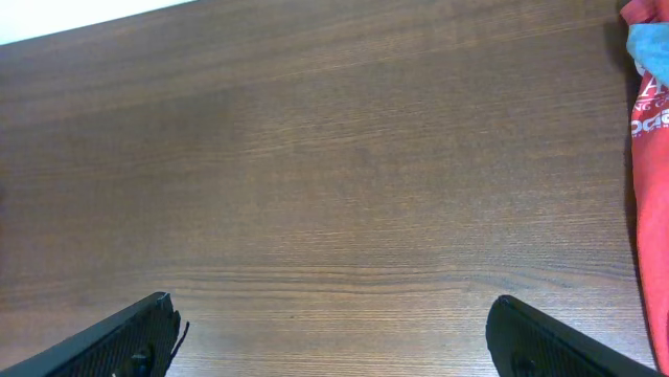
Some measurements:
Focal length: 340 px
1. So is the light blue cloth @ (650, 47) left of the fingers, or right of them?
Hmm, right.
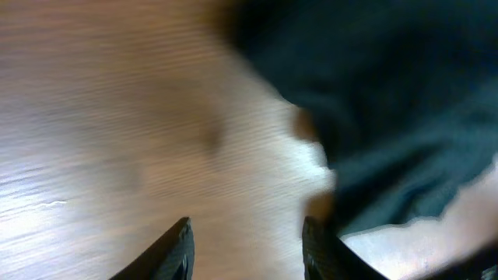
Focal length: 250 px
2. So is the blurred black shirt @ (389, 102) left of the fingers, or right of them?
Hmm, right.
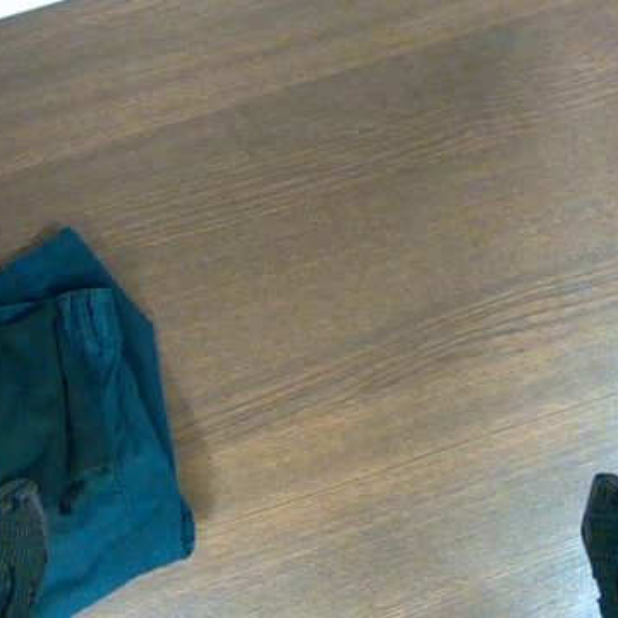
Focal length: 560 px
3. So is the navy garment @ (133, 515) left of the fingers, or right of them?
Hmm, left.
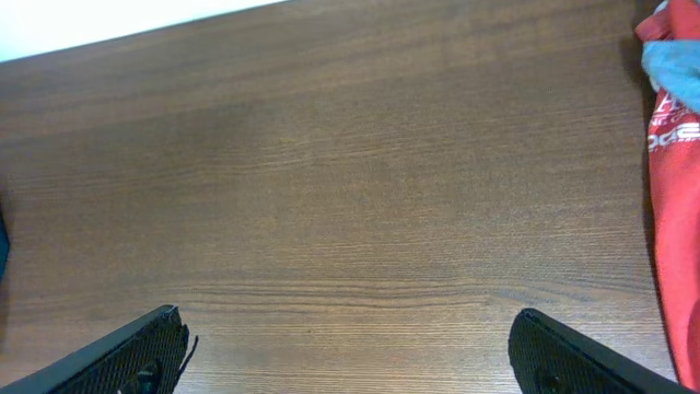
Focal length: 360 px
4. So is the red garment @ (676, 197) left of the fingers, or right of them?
Hmm, right.
